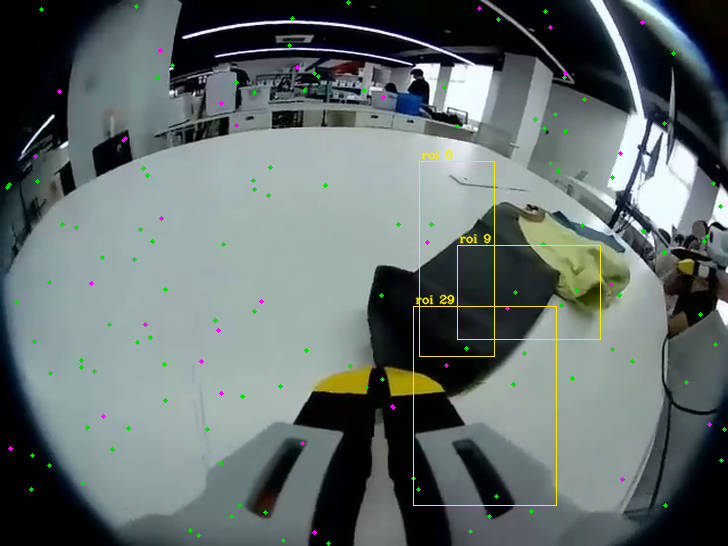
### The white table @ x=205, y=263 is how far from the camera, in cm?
Around 19.3cm.

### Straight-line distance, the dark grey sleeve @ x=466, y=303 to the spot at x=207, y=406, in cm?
About 20.8cm apart.

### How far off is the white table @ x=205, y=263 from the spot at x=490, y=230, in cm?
Just about 35.2cm.

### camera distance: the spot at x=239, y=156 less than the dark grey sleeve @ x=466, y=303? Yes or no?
No.

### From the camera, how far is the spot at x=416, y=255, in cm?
The camera is 24.8cm from the spot at x=416, y=255.

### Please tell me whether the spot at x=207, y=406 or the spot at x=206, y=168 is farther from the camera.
I think the spot at x=206, y=168.

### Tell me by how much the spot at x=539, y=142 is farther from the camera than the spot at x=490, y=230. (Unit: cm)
341.2cm farther.

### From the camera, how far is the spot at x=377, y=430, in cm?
11.4cm or so.

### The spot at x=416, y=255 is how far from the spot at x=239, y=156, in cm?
Estimated: 47.9cm.

